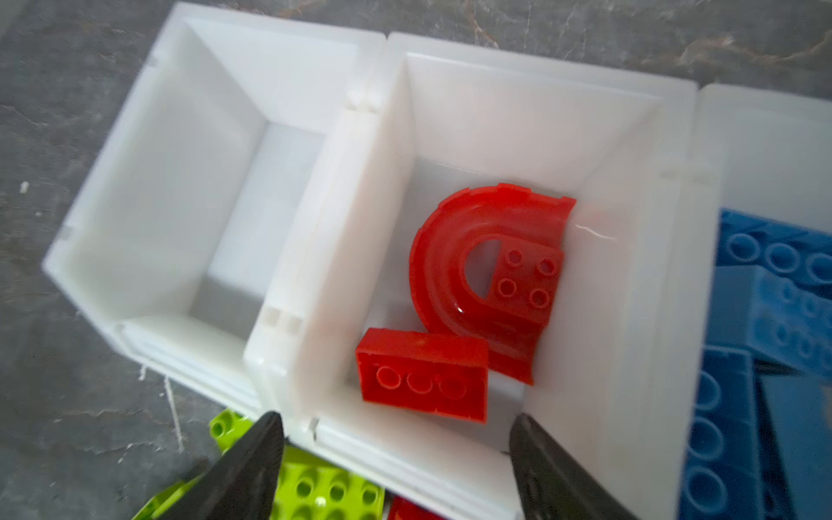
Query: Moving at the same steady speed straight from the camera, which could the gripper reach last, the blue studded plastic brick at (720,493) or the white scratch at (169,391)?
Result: the white scratch
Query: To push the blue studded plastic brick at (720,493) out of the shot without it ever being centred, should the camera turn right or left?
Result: left
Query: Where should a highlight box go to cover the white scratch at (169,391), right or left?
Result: left
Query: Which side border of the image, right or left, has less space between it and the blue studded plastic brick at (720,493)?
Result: right
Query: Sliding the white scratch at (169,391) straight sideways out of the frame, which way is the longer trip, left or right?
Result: right
